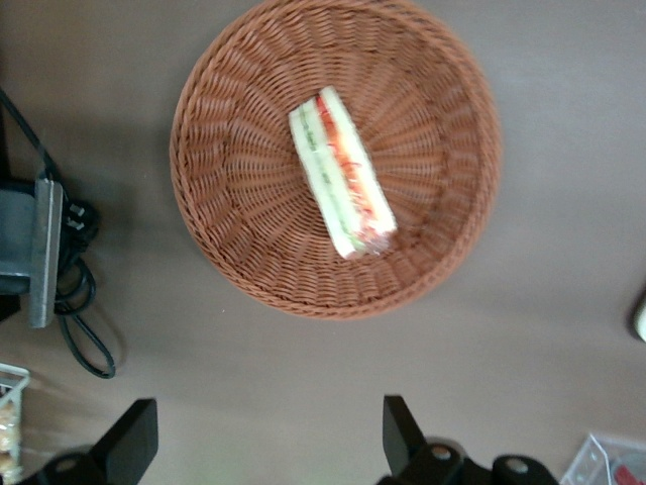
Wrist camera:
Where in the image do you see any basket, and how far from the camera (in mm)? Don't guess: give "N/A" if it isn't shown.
(243, 222), 414 mm
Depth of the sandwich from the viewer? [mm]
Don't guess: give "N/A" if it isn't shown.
312
